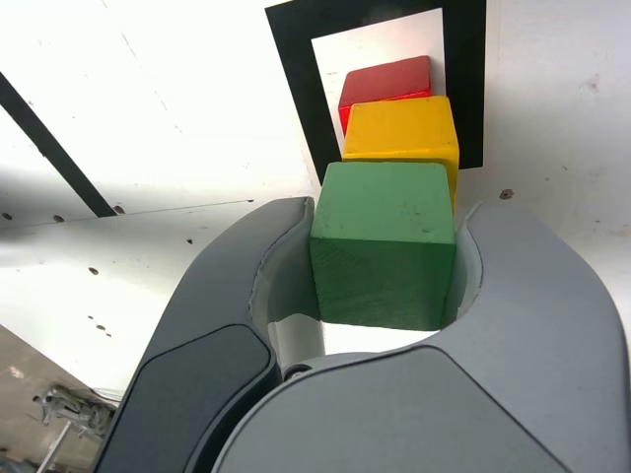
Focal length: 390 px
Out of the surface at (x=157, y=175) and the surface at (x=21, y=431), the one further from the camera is the surface at (x=21, y=431).
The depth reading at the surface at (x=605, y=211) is 228 mm.
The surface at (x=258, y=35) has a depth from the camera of 190 mm.
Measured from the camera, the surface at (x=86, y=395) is 2883 mm away.
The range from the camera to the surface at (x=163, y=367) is 70 mm.
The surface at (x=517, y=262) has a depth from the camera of 77 mm.
